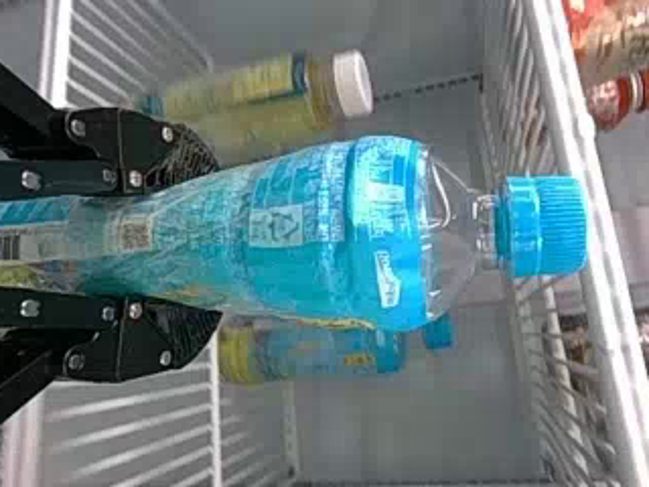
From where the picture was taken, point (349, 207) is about 0.101m away.
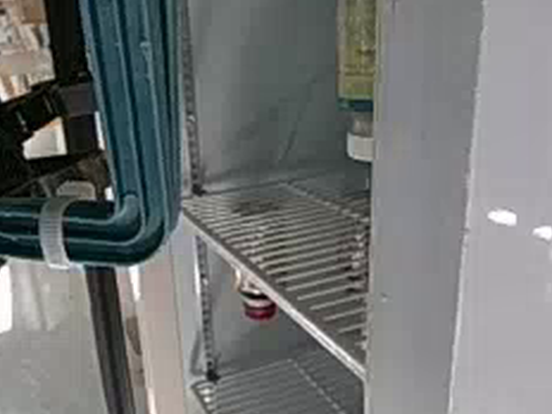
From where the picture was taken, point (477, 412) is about 0.184m away.
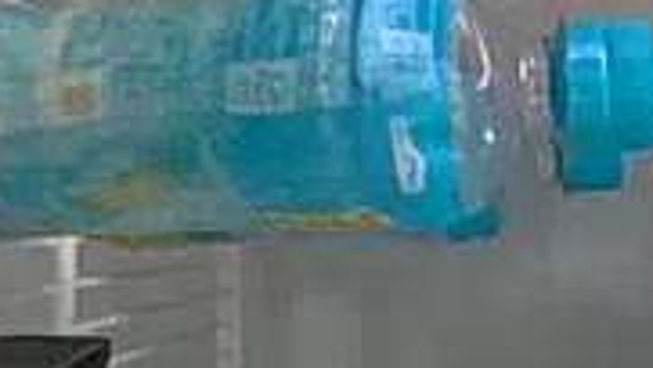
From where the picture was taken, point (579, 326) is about 0.430m away.
